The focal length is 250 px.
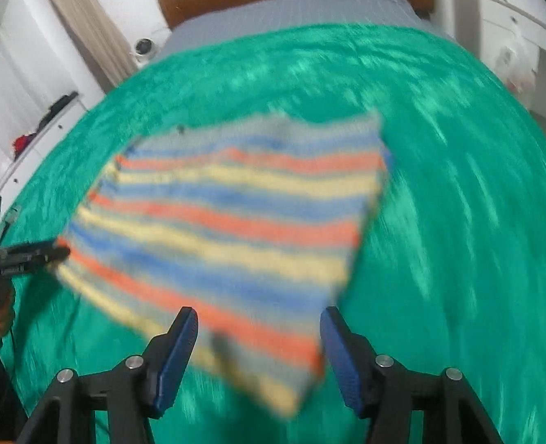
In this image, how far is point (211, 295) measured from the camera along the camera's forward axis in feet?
0.584

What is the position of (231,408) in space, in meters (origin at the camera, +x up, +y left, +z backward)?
(-0.121, 0.026, -0.130)

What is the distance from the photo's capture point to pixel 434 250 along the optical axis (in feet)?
0.535

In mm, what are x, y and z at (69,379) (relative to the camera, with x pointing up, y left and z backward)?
(-51, 69, -51)

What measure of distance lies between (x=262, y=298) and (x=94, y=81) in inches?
105.68

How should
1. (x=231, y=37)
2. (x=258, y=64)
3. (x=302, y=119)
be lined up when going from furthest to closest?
(x=231, y=37)
(x=258, y=64)
(x=302, y=119)

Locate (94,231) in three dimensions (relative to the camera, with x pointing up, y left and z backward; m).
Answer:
(-0.006, 0.228, -0.264)

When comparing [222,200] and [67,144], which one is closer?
[222,200]

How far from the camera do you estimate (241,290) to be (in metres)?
0.175

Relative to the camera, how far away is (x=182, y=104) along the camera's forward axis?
17.70 inches

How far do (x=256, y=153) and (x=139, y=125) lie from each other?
35.3 centimetres

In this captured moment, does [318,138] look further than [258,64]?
No

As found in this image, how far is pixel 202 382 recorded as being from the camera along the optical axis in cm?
14.3

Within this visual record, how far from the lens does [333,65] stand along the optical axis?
0.398 m

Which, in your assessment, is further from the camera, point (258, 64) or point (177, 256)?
point (258, 64)

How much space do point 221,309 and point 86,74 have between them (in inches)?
105.42

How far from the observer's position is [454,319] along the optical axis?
13.0 centimetres

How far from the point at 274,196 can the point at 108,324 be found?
198mm

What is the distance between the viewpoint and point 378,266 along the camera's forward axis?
16.9 cm

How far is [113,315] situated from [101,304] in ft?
0.079

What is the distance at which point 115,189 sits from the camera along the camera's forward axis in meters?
0.314

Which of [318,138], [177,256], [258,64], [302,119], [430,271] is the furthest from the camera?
[258,64]

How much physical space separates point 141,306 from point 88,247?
0.142 metres
